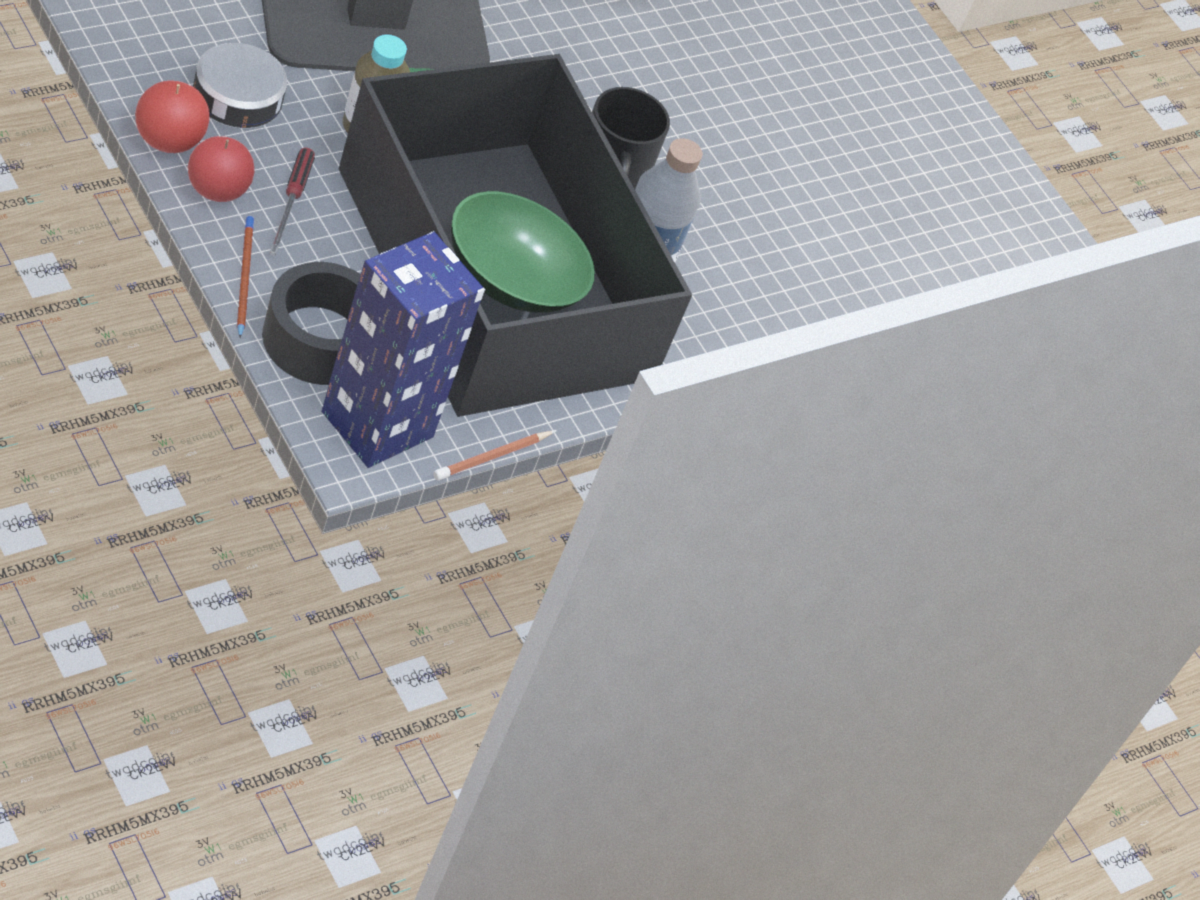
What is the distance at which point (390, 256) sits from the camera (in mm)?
2172

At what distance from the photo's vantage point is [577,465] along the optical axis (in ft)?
11.520

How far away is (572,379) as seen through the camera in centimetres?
237.8

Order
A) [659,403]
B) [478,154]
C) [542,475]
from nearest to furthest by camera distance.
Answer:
1. [659,403]
2. [478,154]
3. [542,475]

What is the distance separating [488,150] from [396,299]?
0.446 metres

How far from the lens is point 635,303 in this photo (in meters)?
2.323

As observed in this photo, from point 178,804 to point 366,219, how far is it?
0.898 m

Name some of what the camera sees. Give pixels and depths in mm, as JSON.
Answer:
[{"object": "pencil", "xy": [490, 455], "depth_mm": 2323}, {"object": "bowl", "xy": [521, 252], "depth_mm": 2475}]

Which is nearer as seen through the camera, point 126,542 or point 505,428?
point 505,428

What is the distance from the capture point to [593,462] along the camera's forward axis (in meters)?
3.522

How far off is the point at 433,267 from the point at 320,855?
42.93 inches

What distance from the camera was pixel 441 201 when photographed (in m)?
2.501

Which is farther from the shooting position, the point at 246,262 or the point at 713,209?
the point at 713,209

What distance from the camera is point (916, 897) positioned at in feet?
9.736

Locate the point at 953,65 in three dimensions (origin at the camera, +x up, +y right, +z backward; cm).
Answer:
(40.6, 37.3, -281.9)

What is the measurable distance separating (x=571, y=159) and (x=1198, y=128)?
6.691ft

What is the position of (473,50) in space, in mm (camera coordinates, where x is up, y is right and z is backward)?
(393, -124, -2628)

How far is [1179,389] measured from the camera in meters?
2.160
